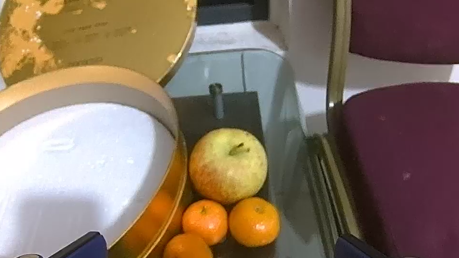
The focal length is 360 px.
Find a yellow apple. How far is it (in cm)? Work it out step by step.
Location: (227, 161)
Opposite edges: (189, 166), (267, 166)
Apparent size = 267 - 189 = 78 px
Real size ≈ 7.6 cm
Distance from the camera = focal length * real size / apparent size = 360 * 7.6 / 78 = 35.1 cm
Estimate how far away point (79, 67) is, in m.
0.47
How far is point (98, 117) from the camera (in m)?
0.48
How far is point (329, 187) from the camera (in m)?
0.44
